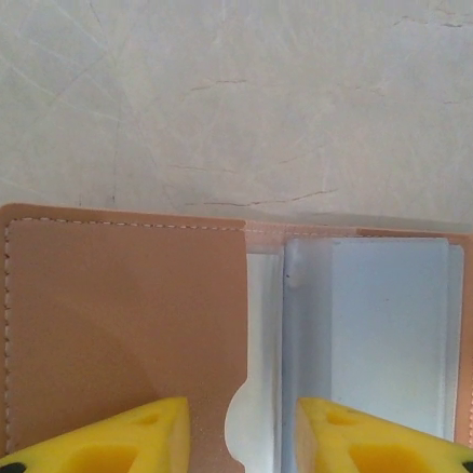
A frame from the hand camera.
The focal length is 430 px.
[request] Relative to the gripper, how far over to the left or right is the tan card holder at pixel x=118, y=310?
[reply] Left by 2.8 cm
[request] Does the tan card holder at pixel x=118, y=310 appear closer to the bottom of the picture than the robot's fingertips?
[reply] No
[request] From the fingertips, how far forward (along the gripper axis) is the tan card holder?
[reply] 1.2 cm
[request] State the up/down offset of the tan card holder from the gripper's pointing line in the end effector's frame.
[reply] Up by 2.1 cm
